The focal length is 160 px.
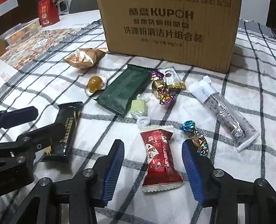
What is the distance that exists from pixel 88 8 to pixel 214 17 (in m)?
0.94

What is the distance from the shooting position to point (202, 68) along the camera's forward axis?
0.23 meters

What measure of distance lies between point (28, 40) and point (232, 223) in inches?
38.98

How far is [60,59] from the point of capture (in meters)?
0.34

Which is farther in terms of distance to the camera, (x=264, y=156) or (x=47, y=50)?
(x=47, y=50)

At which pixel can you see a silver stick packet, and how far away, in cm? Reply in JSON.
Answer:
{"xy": [222, 108], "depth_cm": 16.0}

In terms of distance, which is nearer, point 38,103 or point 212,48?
point 212,48

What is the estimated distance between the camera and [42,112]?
0.22 metres

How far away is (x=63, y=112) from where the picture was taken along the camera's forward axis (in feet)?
0.65

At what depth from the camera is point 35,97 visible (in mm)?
248

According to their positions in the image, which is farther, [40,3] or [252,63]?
[40,3]

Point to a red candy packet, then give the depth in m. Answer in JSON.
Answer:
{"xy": [159, 158], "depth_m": 0.130}

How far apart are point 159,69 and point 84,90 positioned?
124mm

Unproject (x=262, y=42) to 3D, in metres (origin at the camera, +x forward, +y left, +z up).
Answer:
(0.294, -0.338, 0.188)

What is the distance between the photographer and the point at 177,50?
9.10 inches

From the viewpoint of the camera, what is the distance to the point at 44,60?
360 mm

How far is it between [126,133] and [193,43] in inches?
6.37

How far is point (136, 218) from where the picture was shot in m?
0.11

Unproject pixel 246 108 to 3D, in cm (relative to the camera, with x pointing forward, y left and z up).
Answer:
(16.9, -14.2, 0.2)
